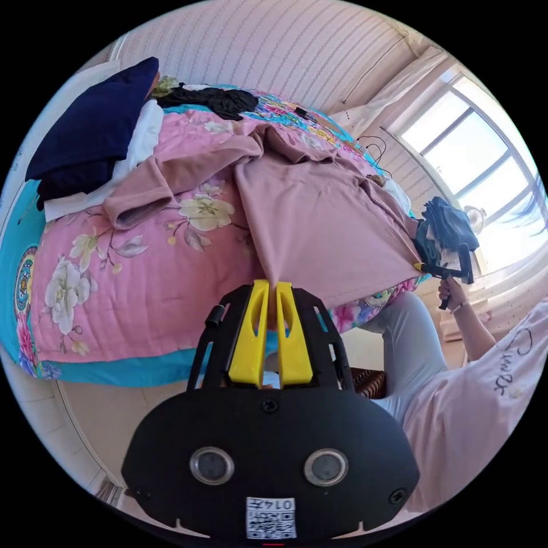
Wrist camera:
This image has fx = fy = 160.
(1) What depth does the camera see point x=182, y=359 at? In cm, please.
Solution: about 19.0 centimetres
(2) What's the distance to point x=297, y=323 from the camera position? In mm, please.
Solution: about 85 millimetres
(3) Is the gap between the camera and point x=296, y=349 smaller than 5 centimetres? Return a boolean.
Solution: false
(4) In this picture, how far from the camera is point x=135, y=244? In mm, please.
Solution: about 182 millimetres
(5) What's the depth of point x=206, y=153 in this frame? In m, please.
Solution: about 0.213 metres
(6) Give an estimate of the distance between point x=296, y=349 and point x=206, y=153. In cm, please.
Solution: about 31.9 centimetres
